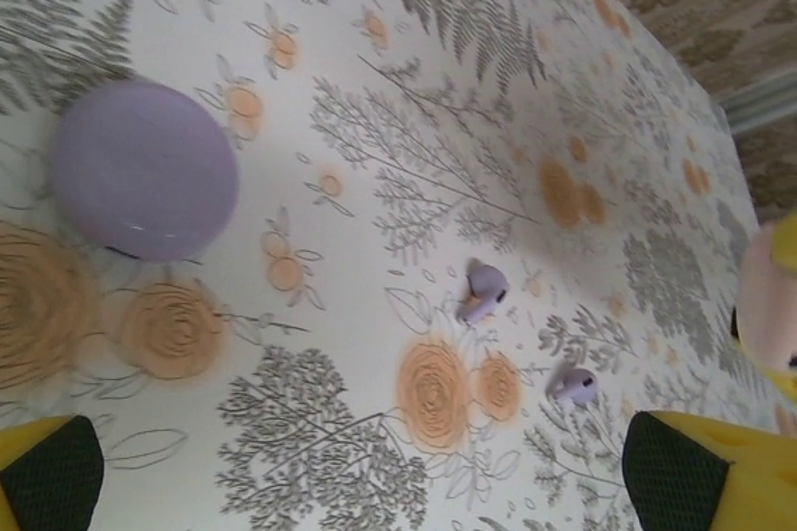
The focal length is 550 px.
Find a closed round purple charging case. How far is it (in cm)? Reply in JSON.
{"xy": [144, 168], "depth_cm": 13.6}
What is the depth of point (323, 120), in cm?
21.3
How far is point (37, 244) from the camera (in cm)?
13.4
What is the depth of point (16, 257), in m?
0.13
